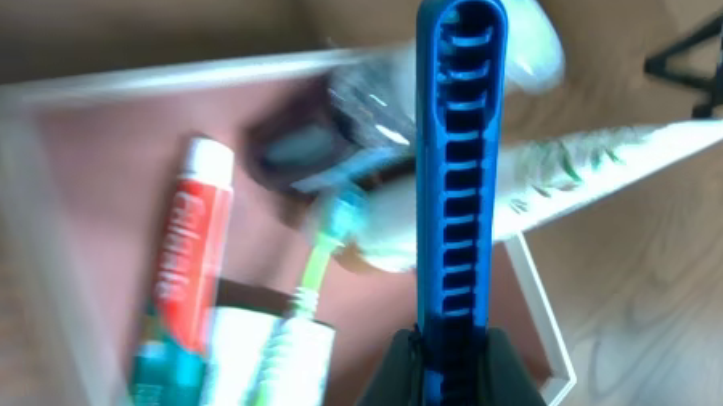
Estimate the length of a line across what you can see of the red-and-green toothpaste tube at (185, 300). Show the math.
True size ≈ 2.5 cm
Endpoints: (151, 294), (213, 305)
Size in the image = √((213 - 151)² + (305 - 294)²) = 63 px
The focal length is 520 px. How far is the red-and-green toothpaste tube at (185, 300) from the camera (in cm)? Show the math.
Depth = focal length × true size / size in the image = 520 × 2.5 / 63 = 20.6 cm
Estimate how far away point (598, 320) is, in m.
0.46
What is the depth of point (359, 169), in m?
0.24
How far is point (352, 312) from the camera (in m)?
0.30
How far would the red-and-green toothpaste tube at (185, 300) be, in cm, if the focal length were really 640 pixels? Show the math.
Depth = focal length × true size / size in the image = 640 × 2.5 / 63 = 25.4 cm
